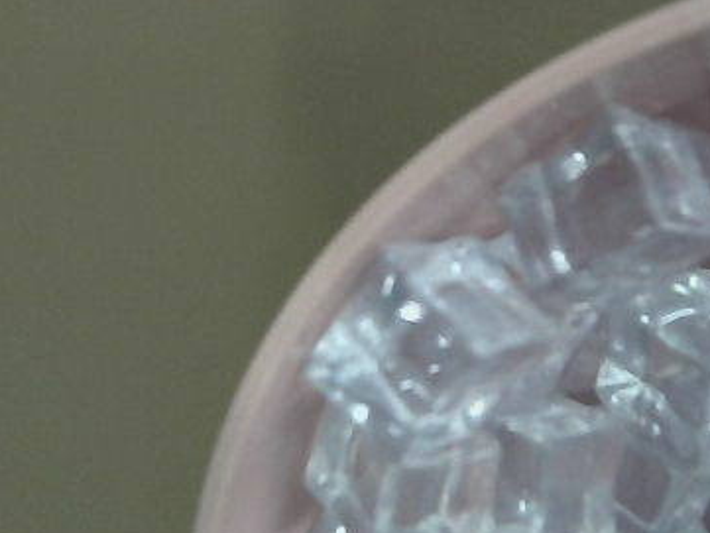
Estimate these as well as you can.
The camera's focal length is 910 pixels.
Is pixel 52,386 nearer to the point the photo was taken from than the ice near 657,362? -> no
